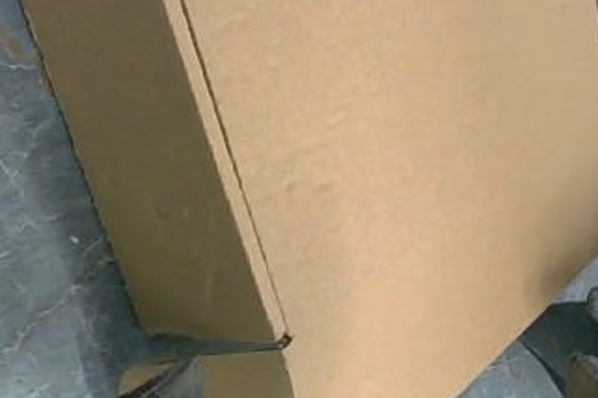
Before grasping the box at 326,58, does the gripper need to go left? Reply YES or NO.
YES
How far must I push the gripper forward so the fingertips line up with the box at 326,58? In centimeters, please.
10
